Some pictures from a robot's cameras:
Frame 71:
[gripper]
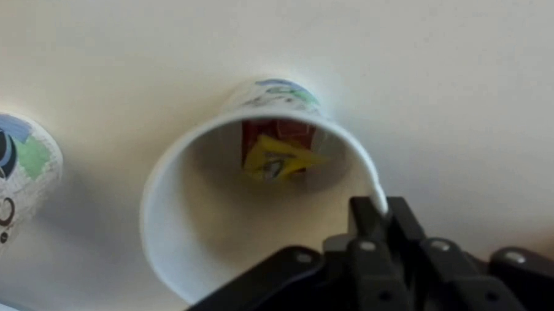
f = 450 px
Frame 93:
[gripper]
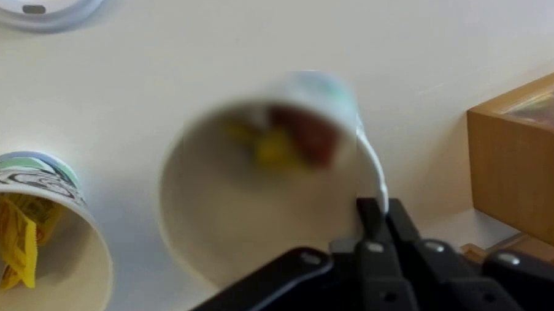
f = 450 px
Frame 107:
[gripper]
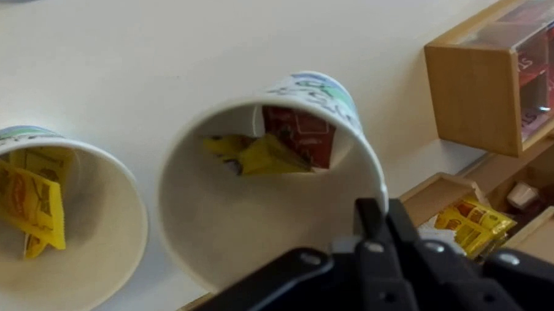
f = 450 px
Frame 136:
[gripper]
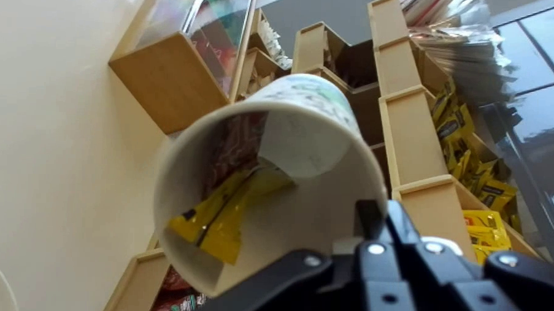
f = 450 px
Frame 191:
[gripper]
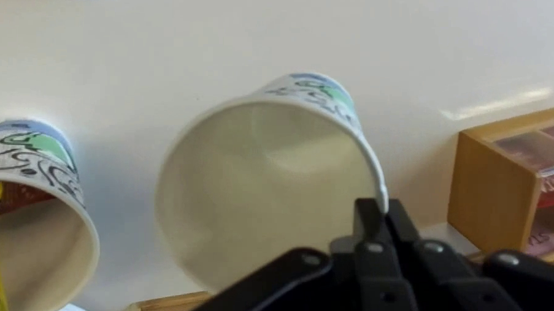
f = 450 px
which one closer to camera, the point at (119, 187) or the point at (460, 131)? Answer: The point at (119, 187)
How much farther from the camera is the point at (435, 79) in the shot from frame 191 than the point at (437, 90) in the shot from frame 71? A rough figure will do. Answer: 0.15 m
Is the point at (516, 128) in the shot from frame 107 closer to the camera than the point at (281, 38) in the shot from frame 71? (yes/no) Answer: No
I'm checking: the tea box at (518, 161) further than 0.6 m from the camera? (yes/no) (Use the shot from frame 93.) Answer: No
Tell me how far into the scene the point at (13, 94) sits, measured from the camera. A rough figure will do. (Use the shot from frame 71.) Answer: Around 0.27 m
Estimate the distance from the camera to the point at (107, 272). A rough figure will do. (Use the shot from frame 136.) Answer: Around 0.41 m
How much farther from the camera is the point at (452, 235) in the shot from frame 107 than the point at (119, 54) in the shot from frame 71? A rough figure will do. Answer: 0.20 m
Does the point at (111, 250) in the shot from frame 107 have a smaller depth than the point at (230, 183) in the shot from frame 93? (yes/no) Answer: No
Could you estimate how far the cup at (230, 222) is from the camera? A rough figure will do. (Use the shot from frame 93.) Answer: Around 0.19 m
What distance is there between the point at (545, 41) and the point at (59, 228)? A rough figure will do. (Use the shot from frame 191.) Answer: Around 0.44 m
